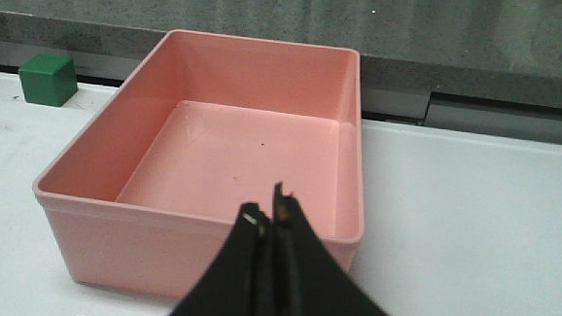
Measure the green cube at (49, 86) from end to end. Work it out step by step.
True size ~ 7.2 cm
Opposite edges: (43, 53), (53, 105)
Size in pixels = sqrt((53 - 43)**2 + (105 - 53)**2) = 53 px
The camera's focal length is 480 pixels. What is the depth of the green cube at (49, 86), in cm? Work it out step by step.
Distance = focal length * true size / size in pixels = 480 * 7.2 / 53 = 65.2 cm
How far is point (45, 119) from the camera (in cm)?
60.1
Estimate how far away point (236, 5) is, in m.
0.724
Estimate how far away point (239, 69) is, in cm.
61.0
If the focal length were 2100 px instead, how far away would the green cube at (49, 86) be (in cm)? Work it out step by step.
Distance = focal length * true size / size in pixels = 2100 * 7.2 / 53 = 285.3 cm
